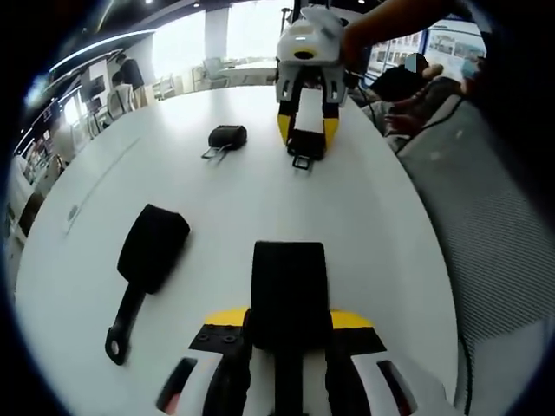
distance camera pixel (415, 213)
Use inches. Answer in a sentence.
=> The distance between the lens and pixel (415, 213) is 7.7 inches.
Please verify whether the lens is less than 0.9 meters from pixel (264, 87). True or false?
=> true
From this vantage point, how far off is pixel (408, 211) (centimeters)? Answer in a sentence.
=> The camera is separated from pixel (408, 211) by 19.7 centimeters.
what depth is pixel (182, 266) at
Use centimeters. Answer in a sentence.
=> Pixel (182, 266) lies at roughly 14.2 centimeters from the camera.
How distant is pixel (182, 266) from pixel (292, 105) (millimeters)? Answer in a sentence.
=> Pixel (292, 105) and pixel (182, 266) are 244 millimeters apart.
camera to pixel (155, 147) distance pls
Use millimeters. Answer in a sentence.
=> The camera sees pixel (155, 147) at a depth of 271 millimeters.
